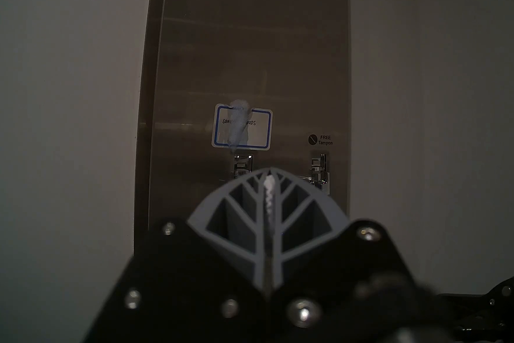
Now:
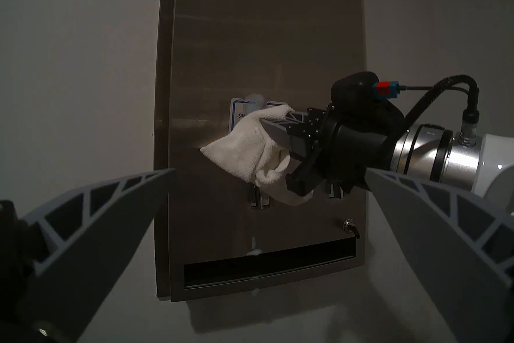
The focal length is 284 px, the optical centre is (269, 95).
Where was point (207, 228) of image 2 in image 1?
hidden
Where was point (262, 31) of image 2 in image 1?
[250, 37]
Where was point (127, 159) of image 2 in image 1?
[108, 160]
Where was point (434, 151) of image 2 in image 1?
moved
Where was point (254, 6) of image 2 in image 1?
[242, 13]
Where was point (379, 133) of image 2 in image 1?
moved
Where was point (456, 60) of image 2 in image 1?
[439, 73]
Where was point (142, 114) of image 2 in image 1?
[125, 116]
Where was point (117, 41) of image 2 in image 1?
[104, 42]
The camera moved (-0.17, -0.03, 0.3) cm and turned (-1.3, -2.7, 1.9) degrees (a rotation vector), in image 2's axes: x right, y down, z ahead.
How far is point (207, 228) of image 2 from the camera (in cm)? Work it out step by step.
Same point in image 1: hidden, so can't triangulate
Estimated depth: about 36.3 cm
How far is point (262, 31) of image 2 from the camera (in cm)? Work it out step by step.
Same point in image 1: (250, 37)
Lens distortion: small
Without the rotation = (250, 37) rotated by (1.3, 2.7, -1.9) degrees = (261, 31)
Parallax in x = 261 - 262 = -1 px, too small to triangulate
Estimated depth: about 41.2 cm
